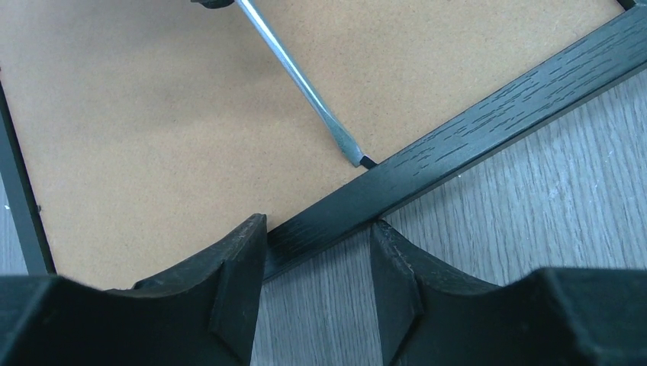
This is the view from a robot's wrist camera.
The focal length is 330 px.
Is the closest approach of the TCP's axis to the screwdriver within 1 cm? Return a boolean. False
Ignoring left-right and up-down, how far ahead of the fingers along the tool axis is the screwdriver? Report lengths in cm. ~2.4 cm
